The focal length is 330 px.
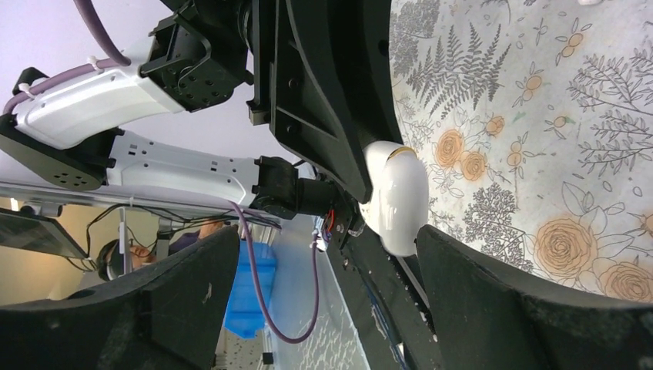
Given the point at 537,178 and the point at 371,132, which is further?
the point at 537,178

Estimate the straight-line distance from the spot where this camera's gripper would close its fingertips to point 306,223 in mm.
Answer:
582

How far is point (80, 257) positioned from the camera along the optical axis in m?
0.862

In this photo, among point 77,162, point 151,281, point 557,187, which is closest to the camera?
point 151,281

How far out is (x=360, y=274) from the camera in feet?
1.516

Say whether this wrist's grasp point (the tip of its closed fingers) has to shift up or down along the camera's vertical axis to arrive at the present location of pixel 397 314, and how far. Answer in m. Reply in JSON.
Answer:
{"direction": "down", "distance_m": 0.124}

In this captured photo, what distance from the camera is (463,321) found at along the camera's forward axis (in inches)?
3.79

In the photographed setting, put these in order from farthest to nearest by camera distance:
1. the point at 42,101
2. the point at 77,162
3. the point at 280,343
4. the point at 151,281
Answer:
the point at 280,343 > the point at 77,162 > the point at 42,101 > the point at 151,281

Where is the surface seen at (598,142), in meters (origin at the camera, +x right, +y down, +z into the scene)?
(0.172, -0.029, 0.210)

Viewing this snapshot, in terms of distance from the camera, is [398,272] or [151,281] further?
[398,272]

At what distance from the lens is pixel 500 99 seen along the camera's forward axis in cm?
28.8

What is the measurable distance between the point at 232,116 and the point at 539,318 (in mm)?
787

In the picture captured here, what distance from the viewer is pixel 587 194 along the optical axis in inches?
8.35

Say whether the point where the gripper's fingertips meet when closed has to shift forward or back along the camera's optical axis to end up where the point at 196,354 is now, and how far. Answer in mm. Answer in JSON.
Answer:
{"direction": "back", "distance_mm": 49}

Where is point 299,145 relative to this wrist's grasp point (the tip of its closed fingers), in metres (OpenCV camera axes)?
(-0.018, -0.046, 0.060)

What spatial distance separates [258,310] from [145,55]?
0.759 metres

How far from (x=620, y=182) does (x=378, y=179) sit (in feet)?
0.499

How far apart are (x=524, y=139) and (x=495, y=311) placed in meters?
0.227

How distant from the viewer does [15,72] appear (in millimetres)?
609

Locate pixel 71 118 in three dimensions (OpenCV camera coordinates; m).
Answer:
(-0.259, -0.071, 0.330)

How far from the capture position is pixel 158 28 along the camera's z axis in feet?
0.968

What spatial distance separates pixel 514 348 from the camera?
0.229ft

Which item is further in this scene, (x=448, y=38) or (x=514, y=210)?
(x=448, y=38)

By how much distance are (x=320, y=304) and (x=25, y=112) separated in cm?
47.4

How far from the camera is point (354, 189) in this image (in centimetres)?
18.0

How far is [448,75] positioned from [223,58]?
23.2 cm

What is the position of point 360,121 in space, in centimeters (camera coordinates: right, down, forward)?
(1.9, -4.1, 20.1)
